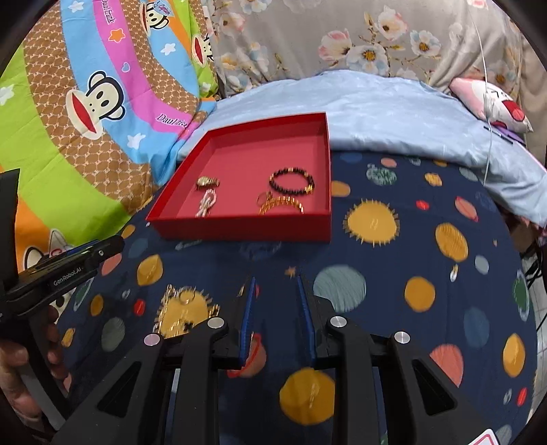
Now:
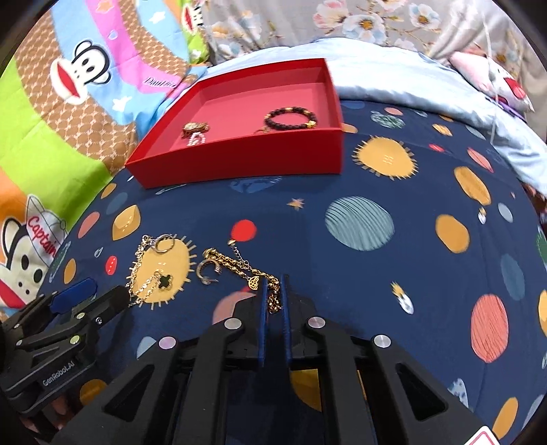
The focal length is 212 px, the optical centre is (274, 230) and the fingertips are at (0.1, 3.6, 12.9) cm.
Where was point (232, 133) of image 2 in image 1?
[239, 200]
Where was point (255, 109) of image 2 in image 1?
[261, 165]
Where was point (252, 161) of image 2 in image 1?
[257, 232]
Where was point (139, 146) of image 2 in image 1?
[158, 201]
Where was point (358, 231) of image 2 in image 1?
[336, 295]
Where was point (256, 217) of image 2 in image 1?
[260, 282]
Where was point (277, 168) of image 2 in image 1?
[277, 238]
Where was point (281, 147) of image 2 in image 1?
[281, 225]
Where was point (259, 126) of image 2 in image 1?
[264, 188]
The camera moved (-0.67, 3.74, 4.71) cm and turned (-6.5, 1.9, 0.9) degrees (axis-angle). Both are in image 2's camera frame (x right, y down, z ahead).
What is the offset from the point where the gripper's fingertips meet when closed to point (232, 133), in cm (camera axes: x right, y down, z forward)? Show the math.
Match in image 1: (239, 200)
Lens distortion: too large to triangulate
Depth by eye ≈ 25.4 cm
Right of the camera ≈ -5.6 cm
Down from the camera ≈ -12.7 cm
Offset = (right, down, depth) − fingertips = (-5.6, -12.7, 25.4) − (0.1, 3.6, 12.9) = (-5.7, -16.3, 12.5) cm
Between the fingers? no
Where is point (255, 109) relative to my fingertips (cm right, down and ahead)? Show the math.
Match in image 1: (261, 165)
Lens distortion: too large to triangulate
Depth by eye ≈ 27.9 cm
Right of the camera ≈ -2.8 cm
Down from the camera ≈ -18.0 cm
Offset = (right, down, depth) − fingertips = (-2.8, -18.0, 27.9) − (0.1, 3.6, 12.9) = (-2.9, -21.6, 15.0) cm
Between the fingers? no
